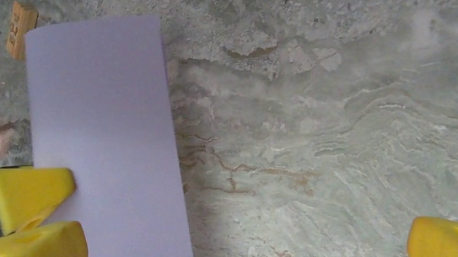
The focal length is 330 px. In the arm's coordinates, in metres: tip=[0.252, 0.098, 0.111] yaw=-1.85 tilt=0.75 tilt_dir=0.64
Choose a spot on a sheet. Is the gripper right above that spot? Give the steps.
Sheet: pixel (107, 161)
Spot straight below the gripper: (357, 174)
Offset right in the image ~ -0.119 m
Offset up in the image ~ 0.006 m
Image right, in the arm's axes = (cos(yaw), sin(yaw)) = (cos(-1.85), sin(-1.85)) = (-0.276, -0.961)
Image up, in the arm's axes = (-sin(yaw), cos(yaw)) = (0.961, -0.276)
Move = offset right * image right + offset up * image up = -0.119 * (-0.276, -0.961) + 0.006 * (0.961, -0.276) = (0.039, 0.113) m
Goal = tip + move = (0.252, 0.098) + (0.039, 0.113) = (0.291, 0.211) m
Distance to move = sqrt(0.039**2 + 0.113**2) = 0.120 m
Lined up (within 0.02 m)? 0.120 >= 0.02, so no
